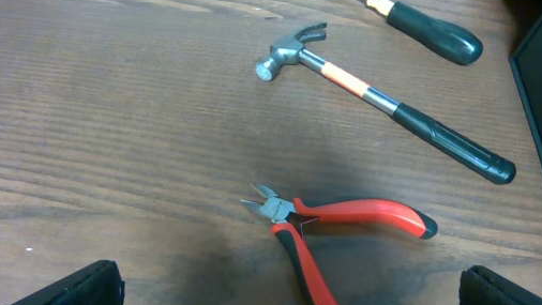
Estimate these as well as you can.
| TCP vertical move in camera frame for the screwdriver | up |
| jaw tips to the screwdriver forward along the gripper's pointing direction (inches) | 7.9 |
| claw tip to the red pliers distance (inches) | 4.1 |
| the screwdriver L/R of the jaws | right |
